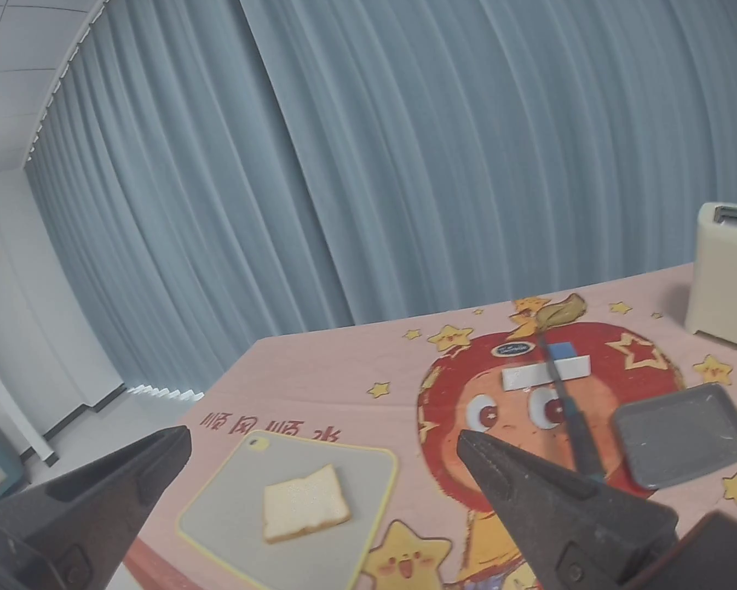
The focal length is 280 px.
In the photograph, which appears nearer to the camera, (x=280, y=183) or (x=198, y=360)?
(x=280, y=183)

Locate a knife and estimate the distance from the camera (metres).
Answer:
(573, 415), 0.228 metres

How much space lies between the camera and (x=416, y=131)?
891mm

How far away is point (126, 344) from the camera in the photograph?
2.068 metres

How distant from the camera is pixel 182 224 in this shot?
1.308 meters

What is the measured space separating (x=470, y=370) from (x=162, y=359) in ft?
7.936

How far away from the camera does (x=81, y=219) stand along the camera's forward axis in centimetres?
153.4

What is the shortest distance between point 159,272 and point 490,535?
1976 millimetres

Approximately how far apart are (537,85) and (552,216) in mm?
436

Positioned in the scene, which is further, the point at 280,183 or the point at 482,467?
the point at 280,183

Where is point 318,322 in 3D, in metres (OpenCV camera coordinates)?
(-0.230, 0.131, 1.319)

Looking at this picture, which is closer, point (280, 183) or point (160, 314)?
point (280, 183)

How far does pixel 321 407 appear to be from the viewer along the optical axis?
1.438 ft

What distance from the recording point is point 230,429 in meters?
0.433

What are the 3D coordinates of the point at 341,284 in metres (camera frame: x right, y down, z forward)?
(-0.109, -0.044, 1.153)

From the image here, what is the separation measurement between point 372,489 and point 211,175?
1354 mm

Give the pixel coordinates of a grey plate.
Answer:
[682, 435]

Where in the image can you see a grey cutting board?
(233,520)

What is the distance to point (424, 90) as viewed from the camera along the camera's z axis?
831 millimetres

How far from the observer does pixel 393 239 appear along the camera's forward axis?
1082 millimetres
